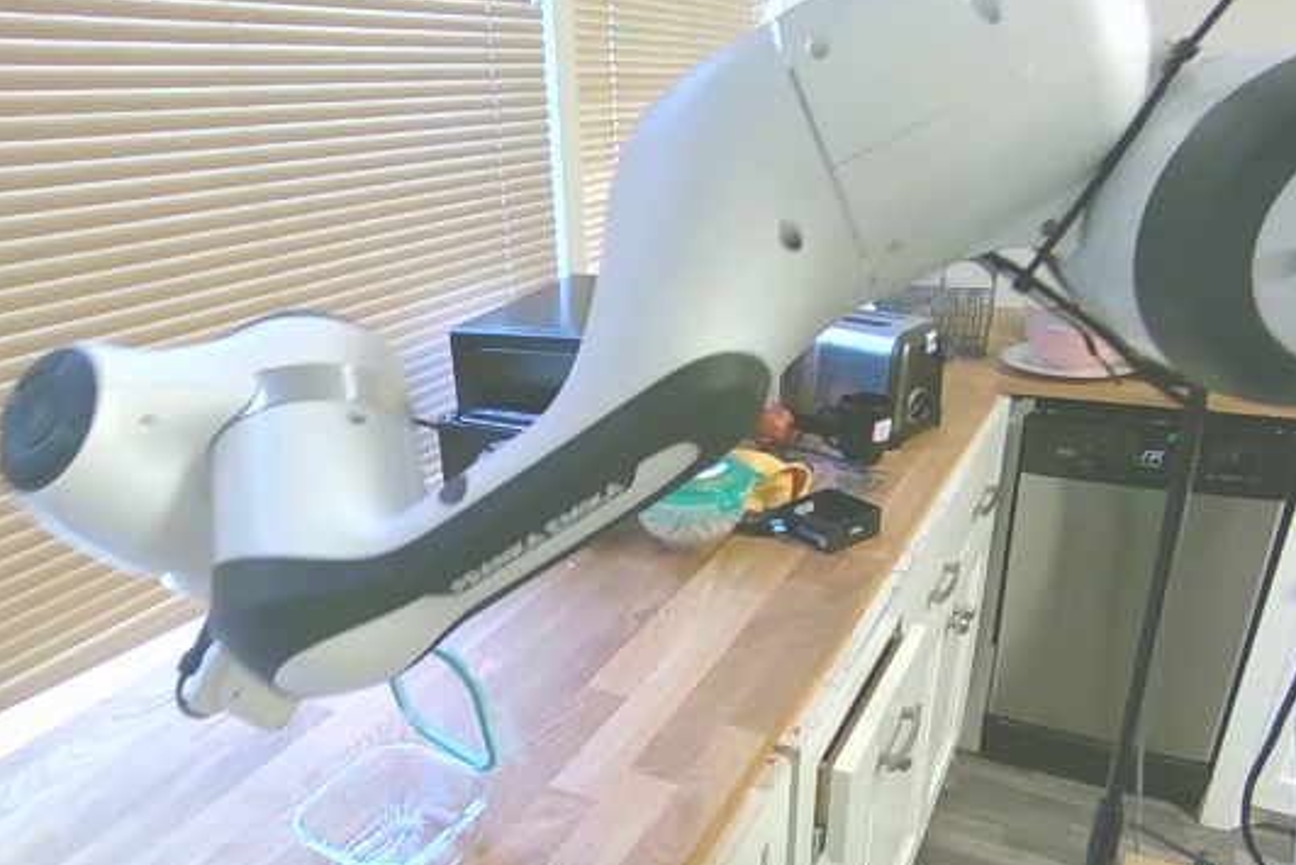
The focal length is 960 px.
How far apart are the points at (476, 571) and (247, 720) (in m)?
0.28
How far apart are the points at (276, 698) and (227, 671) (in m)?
0.05
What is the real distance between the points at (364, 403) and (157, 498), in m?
0.10
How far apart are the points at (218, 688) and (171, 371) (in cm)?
20.9
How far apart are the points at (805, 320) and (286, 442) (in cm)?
21.7
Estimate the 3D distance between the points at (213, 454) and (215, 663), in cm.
16.9
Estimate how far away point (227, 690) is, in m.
0.56
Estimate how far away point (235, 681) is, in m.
0.56
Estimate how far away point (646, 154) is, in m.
0.34
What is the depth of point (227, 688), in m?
0.56
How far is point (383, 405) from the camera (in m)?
0.43
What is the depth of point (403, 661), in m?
0.42
